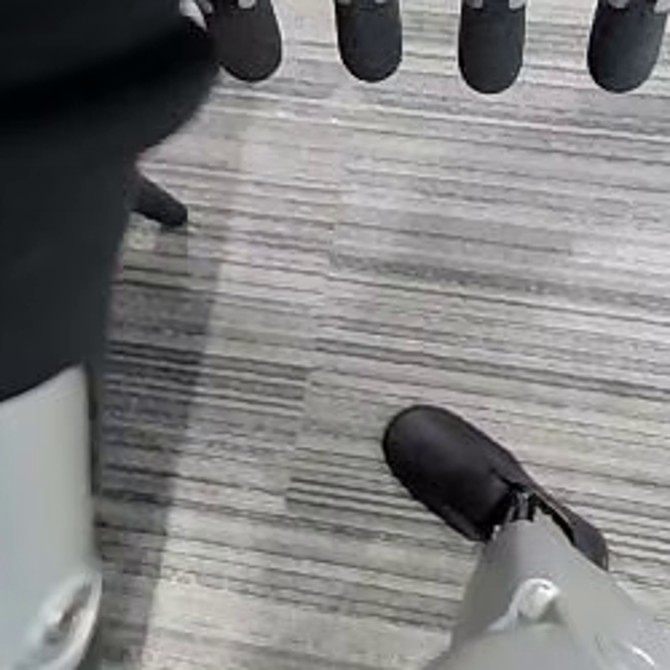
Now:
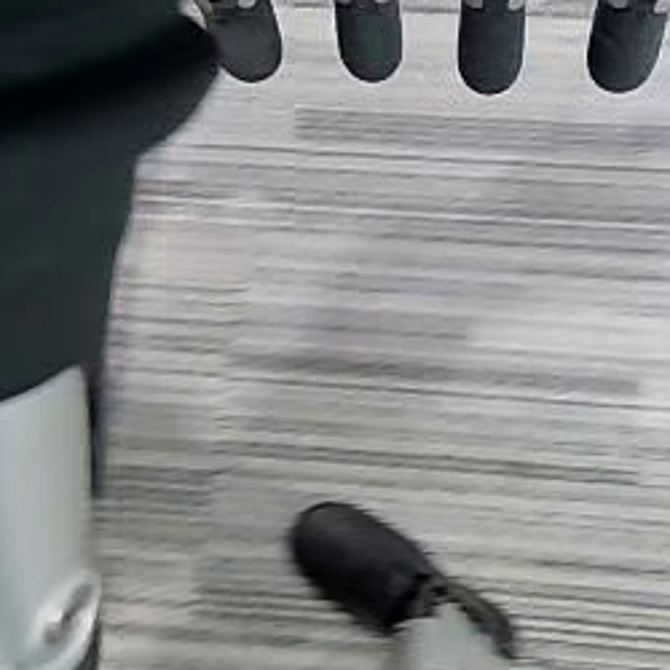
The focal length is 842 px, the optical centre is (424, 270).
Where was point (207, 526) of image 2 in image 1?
[303, 420]
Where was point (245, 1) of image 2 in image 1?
on the gripper
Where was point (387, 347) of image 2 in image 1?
[488, 257]
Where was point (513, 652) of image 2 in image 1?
[606, 564]
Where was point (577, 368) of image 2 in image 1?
out of view
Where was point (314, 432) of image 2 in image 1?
[411, 338]
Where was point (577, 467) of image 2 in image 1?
out of view
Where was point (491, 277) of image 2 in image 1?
[599, 193]
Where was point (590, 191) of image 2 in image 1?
out of view
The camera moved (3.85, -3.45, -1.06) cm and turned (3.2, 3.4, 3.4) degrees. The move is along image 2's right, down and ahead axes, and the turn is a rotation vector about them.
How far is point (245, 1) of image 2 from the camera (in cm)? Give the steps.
Same point in image 1: it moves with the camera, so can't triangulate
Depth by eye ≈ 16.7 cm
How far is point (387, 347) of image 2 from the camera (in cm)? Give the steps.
Same point in image 1: (488, 257)
Lens distortion: small
Without the rotation = (488, 257) rotated by (-3.2, -3.4, -3.4) degrees = (438, 302)
Parallax in x = 438 - 387 = 51 px
Pixels from centre = 438 - 424 = 14 px
Depth = (focal length * move right - pixels from centre * move ahead) / parallax = (842 * 3.85 - 14 * (-1.06)) / 51 = (3241.7 - (-14.84)) / 51 = 3256.54 / 51 = 63.9 cm
